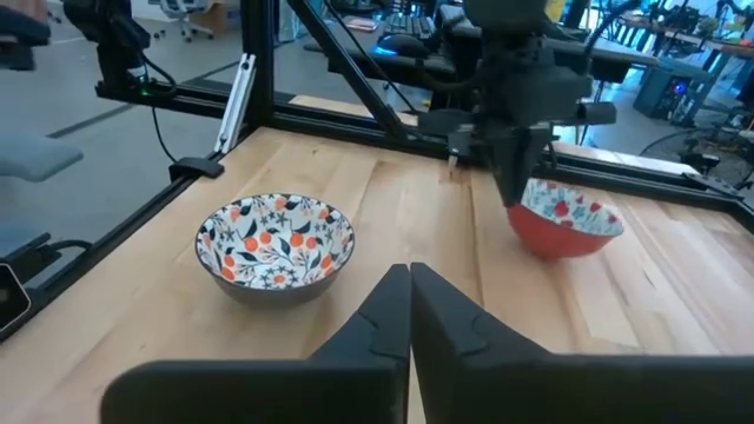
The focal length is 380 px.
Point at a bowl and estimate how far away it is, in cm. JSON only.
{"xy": [276, 239], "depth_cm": 34.7}
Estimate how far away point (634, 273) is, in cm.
40.8
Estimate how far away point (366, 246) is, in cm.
38.9
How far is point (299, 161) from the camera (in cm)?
52.2
